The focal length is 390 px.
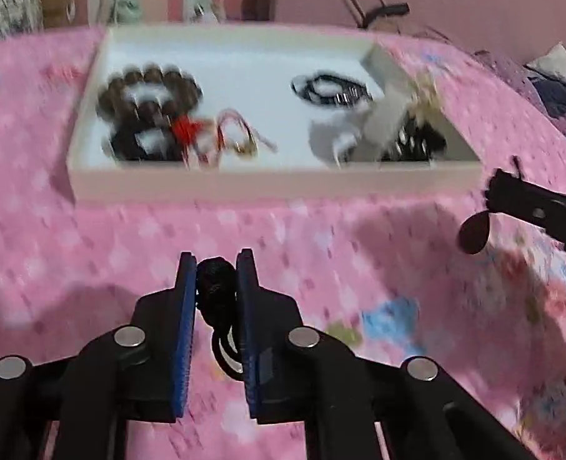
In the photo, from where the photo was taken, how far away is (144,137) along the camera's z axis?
0.267m

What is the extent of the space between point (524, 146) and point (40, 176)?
0.508m

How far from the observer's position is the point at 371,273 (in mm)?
246

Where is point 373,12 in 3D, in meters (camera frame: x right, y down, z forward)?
(0.306, -0.651, 1.037)

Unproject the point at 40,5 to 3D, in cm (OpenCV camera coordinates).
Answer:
(-50.5, -47.0, 59.9)

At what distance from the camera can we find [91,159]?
0.825ft

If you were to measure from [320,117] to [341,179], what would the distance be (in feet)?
0.362

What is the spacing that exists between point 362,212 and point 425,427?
0.749 feet

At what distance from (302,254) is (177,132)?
0.402ft

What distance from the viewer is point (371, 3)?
1030mm

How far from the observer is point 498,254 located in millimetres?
279

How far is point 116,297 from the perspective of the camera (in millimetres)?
197

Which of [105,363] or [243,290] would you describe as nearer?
[105,363]

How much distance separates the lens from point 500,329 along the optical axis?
0.759 feet

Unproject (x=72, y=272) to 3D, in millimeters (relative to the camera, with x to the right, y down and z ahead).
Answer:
(-119, 28, 198)

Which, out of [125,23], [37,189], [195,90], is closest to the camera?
[37,189]

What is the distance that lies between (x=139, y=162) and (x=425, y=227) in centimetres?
21.8

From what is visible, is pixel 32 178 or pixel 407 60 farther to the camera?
pixel 407 60

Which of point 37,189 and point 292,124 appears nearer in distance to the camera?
point 37,189

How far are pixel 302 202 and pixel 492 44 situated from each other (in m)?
1.562

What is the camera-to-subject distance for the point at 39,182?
233 mm

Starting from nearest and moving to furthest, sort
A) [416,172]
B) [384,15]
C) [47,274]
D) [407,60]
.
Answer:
[47,274], [416,172], [407,60], [384,15]

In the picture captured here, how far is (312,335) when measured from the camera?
0.085 metres
